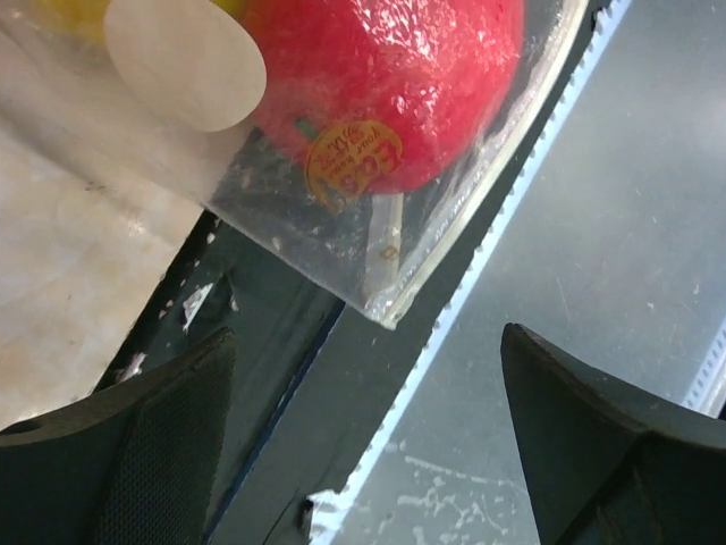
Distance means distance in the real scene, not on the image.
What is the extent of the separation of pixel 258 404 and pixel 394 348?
0.215 feet

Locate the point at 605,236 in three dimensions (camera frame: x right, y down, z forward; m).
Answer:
(0.151, -0.022, 0.301)

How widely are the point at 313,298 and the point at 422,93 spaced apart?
0.101 m

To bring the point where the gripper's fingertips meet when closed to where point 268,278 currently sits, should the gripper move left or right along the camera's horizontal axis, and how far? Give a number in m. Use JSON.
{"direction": "left", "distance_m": 0.038}

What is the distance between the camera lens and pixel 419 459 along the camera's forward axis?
9.97 inches

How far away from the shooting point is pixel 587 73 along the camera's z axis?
0.251 meters

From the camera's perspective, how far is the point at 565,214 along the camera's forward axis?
0.890 ft

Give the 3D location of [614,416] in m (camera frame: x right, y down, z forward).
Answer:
(0.042, 0.024, 0.080)

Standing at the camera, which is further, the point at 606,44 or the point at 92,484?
the point at 606,44

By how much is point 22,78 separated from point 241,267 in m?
0.082

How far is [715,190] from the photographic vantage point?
0.373 meters

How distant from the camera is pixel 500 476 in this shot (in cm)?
30.2

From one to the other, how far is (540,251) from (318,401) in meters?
0.147

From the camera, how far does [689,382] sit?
1.467ft

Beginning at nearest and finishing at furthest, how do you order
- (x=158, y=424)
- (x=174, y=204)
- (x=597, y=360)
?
(x=158, y=424)
(x=174, y=204)
(x=597, y=360)

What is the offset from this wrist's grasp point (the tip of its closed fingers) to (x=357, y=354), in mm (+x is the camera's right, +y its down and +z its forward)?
(-5, 16, 63)

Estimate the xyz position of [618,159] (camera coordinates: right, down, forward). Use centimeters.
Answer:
(15.2, -6.7, 28.8)

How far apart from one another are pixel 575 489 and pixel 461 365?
0.528 ft

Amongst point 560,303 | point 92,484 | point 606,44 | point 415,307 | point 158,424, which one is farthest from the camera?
point 560,303

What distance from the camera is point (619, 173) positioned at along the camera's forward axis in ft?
0.960

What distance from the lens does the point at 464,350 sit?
0.829 feet

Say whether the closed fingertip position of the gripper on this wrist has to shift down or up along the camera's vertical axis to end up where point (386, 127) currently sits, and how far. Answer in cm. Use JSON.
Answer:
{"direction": "up", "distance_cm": 5.4}

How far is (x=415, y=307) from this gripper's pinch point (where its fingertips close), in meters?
0.079

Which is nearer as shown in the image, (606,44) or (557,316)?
(606,44)

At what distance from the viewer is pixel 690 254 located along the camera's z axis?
0.377m

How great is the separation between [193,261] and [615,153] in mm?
246

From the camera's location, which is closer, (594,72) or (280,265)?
(280,265)
